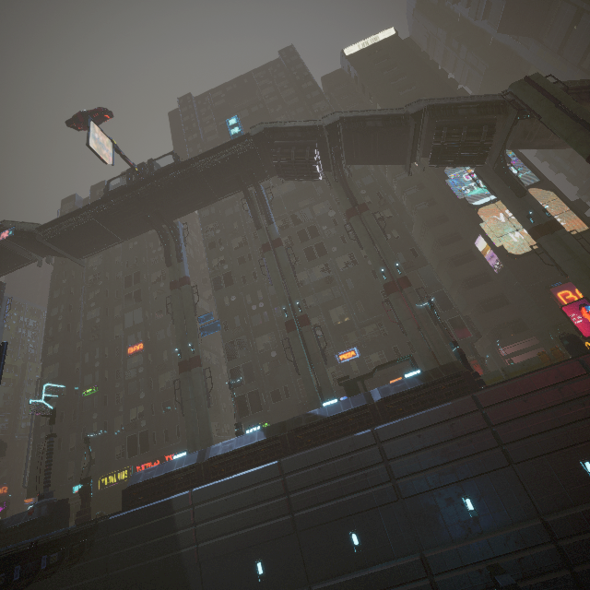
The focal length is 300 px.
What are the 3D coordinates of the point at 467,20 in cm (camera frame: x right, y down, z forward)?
(3706, -5880, 6325)

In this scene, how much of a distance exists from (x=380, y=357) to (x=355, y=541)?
16742 millimetres

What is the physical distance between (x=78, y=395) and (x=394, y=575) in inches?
1425

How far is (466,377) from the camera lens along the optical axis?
58.2 feet

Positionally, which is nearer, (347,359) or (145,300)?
(347,359)

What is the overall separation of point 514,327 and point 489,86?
5750 centimetres

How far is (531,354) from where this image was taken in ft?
93.8

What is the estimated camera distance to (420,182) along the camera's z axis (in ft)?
131

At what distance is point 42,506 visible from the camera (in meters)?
21.3

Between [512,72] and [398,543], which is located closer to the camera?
[398,543]

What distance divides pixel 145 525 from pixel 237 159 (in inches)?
1179

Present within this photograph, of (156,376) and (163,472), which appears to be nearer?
(163,472)

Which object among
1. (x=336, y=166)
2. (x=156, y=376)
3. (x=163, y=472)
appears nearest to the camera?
(x=163, y=472)

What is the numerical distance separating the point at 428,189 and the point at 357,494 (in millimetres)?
36506

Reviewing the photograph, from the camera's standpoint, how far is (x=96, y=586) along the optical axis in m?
17.5

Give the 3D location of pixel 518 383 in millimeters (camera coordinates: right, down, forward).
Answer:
(12551, 4943, 16562)

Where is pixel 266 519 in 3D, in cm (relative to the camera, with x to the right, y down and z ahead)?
(-160, 1281, 1683)

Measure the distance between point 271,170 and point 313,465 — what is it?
2842cm

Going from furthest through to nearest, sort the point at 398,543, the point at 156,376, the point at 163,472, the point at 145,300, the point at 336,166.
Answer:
the point at 145,300 > the point at 156,376 > the point at 336,166 > the point at 163,472 > the point at 398,543

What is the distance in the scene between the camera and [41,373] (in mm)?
37656

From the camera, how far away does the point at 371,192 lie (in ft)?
120

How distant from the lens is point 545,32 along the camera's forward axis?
4900 centimetres

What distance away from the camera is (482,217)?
31969 mm
